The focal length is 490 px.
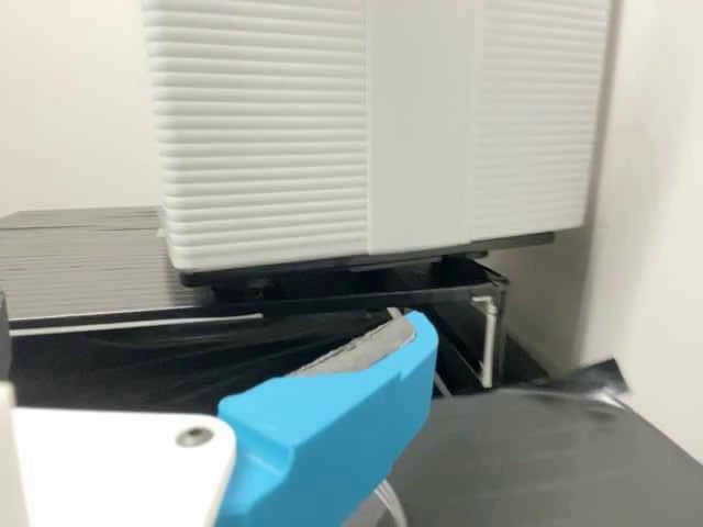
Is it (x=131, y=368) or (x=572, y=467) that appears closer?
(x=572, y=467)

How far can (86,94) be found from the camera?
1.053 meters

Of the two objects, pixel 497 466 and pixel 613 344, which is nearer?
pixel 497 466

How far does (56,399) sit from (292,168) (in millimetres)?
510

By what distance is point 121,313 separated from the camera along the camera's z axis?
371mm

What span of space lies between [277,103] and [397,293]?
6.79 inches

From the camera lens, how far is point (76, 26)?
1.025 metres

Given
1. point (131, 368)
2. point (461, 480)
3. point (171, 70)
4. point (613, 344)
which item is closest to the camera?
point (461, 480)

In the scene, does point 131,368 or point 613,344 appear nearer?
point 613,344

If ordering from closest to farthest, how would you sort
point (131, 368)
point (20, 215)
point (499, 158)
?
1. point (499, 158)
2. point (131, 368)
3. point (20, 215)

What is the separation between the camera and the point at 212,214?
0.984 ft

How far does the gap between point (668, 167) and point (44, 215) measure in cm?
102.9

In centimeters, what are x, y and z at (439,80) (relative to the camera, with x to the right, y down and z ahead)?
(5.7, -11.6, 31.7)

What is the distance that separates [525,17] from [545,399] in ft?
0.800

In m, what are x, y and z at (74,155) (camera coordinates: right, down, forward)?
(-0.599, -0.233, 1.078)

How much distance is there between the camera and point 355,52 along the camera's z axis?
29.8 centimetres

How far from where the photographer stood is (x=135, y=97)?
42.00 inches

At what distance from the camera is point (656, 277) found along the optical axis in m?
0.354

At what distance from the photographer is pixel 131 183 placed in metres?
1.111

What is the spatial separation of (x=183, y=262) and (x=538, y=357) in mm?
365

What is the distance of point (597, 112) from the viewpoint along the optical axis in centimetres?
36.5

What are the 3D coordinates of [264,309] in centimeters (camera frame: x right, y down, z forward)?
(-6.7, 3.6, 38.3)

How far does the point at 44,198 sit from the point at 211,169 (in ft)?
3.279
